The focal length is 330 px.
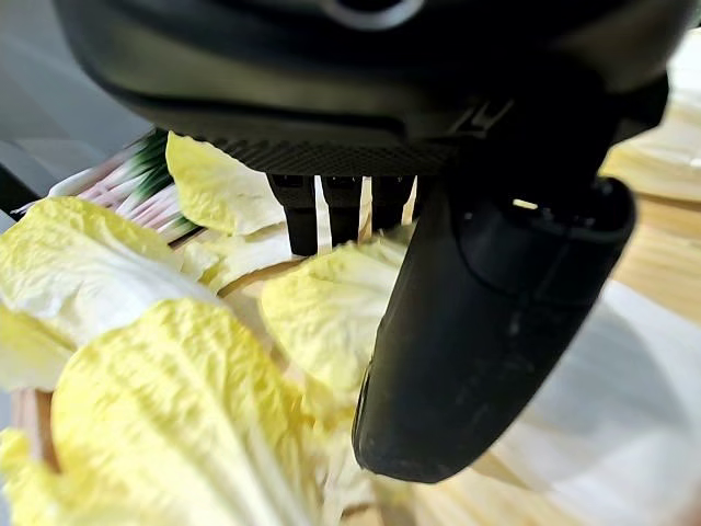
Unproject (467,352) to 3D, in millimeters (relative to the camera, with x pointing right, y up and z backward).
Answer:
(19, -15, -64)

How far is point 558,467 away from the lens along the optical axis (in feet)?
0.399

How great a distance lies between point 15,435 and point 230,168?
0.689ft

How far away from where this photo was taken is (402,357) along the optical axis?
0.073m

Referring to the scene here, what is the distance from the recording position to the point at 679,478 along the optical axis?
10.9 cm

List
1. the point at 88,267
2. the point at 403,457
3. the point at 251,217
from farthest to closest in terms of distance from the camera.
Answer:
1. the point at 251,217
2. the point at 88,267
3. the point at 403,457

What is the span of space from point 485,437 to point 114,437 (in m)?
0.128

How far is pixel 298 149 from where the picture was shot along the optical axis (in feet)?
0.216

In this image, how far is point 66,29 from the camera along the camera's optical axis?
43 millimetres

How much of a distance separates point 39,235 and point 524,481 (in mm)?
301

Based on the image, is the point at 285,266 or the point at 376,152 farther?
the point at 285,266

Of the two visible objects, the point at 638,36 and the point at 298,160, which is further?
the point at 298,160

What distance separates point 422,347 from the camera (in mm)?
68

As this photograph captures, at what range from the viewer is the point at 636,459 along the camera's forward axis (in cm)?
11.5

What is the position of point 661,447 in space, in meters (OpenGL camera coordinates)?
(0.101, -0.059, -0.114)

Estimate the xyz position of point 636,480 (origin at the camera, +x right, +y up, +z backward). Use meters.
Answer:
(0.091, -0.069, -0.112)

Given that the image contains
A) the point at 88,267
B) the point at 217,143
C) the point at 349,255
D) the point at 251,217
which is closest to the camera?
the point at 217,143

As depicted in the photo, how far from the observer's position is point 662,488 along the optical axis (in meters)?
0.109

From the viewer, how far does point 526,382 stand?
0.067 m

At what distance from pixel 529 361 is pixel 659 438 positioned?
0.319 ft

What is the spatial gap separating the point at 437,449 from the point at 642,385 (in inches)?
3.67

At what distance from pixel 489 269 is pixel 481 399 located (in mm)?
31

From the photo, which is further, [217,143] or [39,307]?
[39,307]
